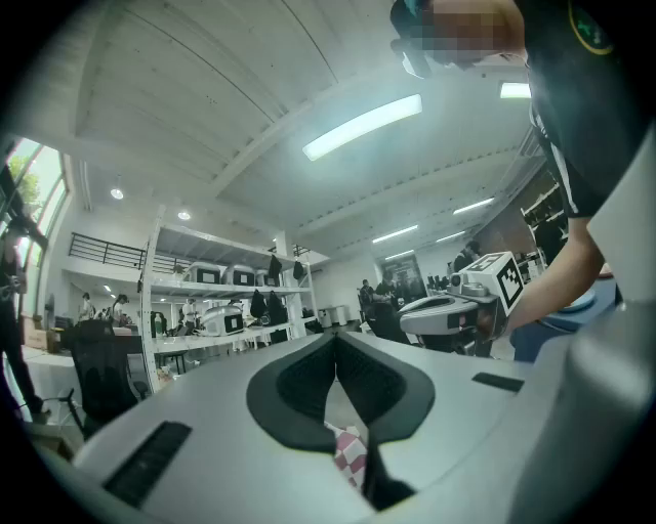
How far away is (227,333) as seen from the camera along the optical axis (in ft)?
3.109

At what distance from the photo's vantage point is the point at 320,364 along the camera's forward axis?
3.26 inches

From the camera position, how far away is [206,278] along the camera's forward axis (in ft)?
3.221

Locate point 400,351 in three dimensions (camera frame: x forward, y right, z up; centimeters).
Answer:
(7.2, 3.8, -5.0)

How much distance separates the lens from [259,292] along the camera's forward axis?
1.252 metres

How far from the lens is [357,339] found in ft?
0.302

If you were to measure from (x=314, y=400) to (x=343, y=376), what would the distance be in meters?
0.027

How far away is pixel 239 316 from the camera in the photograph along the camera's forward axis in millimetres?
1101

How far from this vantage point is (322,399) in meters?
0.079

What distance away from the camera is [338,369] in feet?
0.317

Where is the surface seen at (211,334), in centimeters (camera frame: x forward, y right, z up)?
(89.4, -84.4, -54.1)

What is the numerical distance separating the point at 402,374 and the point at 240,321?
136.0 centimetres

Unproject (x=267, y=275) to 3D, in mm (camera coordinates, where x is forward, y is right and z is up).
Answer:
(1424, -596, -159)

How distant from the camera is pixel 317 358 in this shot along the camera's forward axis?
0.265 ft
